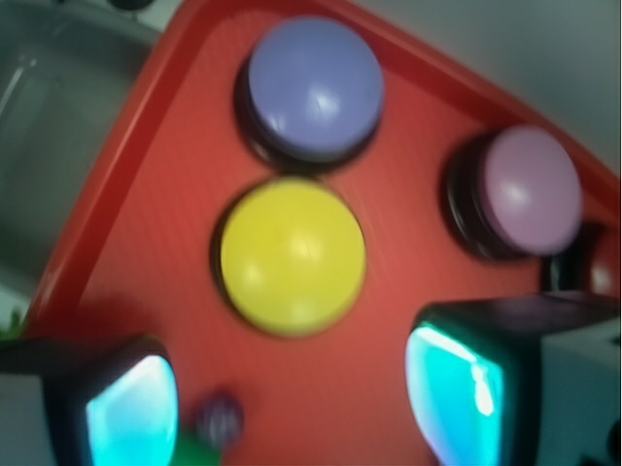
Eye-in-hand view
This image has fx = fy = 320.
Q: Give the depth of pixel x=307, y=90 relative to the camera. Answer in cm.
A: 15.7 cm
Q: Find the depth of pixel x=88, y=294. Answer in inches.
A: 6.7 in
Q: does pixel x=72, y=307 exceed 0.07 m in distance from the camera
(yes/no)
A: yes
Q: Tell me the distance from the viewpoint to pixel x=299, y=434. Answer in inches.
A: 7.2 in
